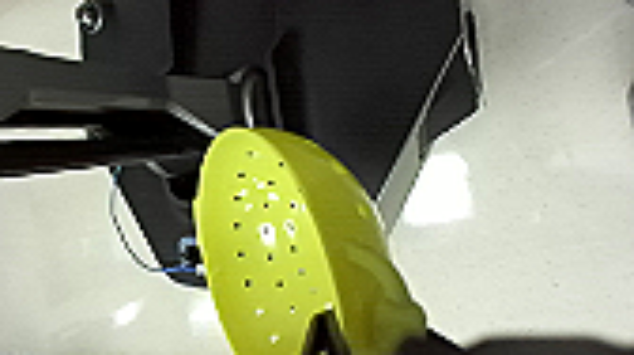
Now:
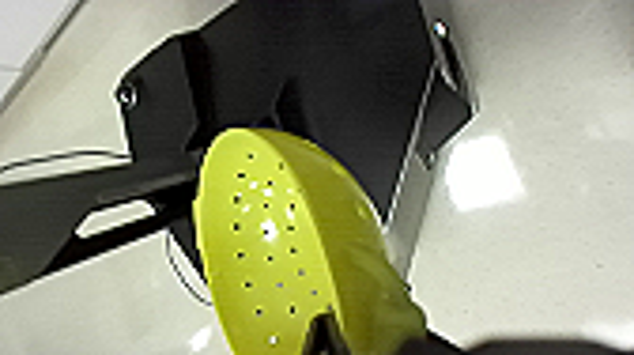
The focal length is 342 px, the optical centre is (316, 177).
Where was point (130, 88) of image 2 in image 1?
[96, 10]
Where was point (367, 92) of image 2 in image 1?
[378, 58]
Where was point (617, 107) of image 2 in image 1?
[602, 133]
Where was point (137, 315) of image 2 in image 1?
[60, 276]
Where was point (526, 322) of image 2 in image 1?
[476, 332]
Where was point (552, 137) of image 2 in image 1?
[536, 152]
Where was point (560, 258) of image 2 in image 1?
[520, 273]
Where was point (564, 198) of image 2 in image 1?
[535, 214]
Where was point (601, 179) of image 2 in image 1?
[574, 201]
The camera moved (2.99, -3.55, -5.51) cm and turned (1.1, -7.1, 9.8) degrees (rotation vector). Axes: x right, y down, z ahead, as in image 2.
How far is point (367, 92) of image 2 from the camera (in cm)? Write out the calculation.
In image 1: (378, 58)
Lens distortion: small
Without the rotation = (378, 58) rotated by (-1.1, 7.1, -9.8) degrees = (401, 50)
Parallax in y = 50 - 92 = -42 px
Pixels from centre = 50 - 177 = -127 px
Depth = (focal length * move down - pixels from centre * move ahead) / parallax = (342 * (-3.55) - (-127) * (-5.51)) / (-42) = (-1214.1 - 699.77) / (-42) = -1913.87 / (-42) = 45.6 cm
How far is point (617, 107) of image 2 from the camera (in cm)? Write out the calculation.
In image 1: (602, 133)
Lens distortion: small
Without the rotation = (602, 133) rotated by (-1.1, 7.1, -9.8) degrees = (668, 77)
Parallax in x = 668 - 617 = 51 px
Pixels from centre = 668 - 316 = 352 px
Depth = (focal length * move right - pixels from centre * move ahead) / parallax = (342 * 2.99 - 352 * (-5.51)) / 51 = (1022.58 - (-1939.52)) / 51 = 2962.1 / 51 = 58.1 cm
